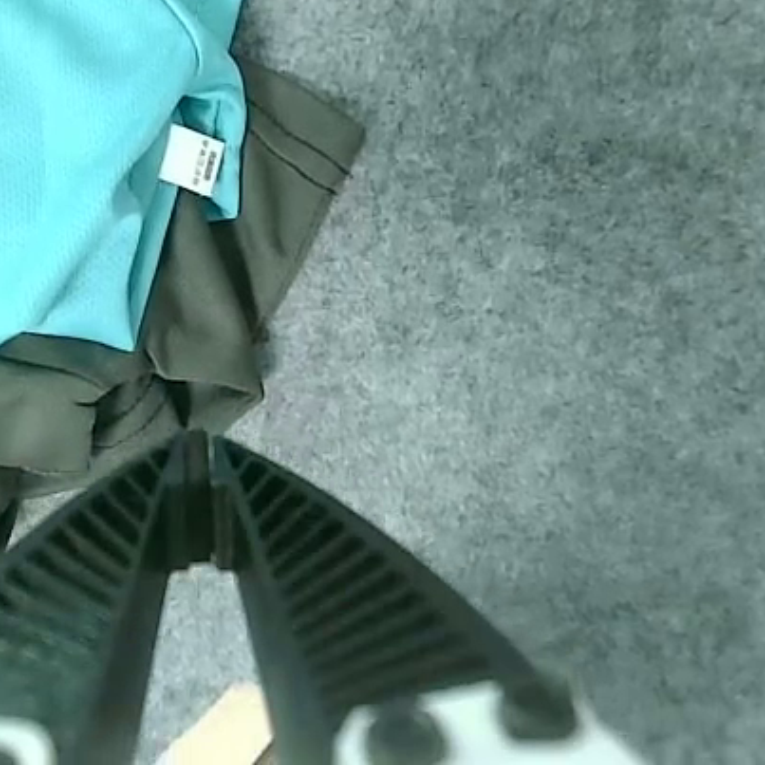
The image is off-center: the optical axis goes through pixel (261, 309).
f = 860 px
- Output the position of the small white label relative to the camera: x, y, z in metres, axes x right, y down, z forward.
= [-0.014, -0.033, 0.194]
